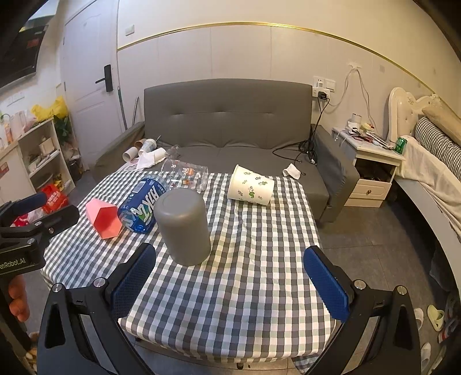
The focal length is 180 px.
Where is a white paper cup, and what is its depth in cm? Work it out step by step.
Pixel: (250, 186)
Opposite edges: (230, 181), (272, 191)
Apparent size = √((272 − 230)² + (191 − 181)²) = 43 px
Real size ≈ 8.2 cm
Distance = focal length × real size / apparent size = 180 × 8.2 / 43 = 34.3 cm
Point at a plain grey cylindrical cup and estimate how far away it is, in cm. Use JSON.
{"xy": [180, 211], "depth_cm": 20.5}
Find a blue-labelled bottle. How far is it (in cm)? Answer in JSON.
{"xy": [135, 213], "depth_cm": 26.4}
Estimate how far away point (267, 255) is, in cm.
26.8
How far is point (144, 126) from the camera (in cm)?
116.9
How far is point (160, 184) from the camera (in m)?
0.33
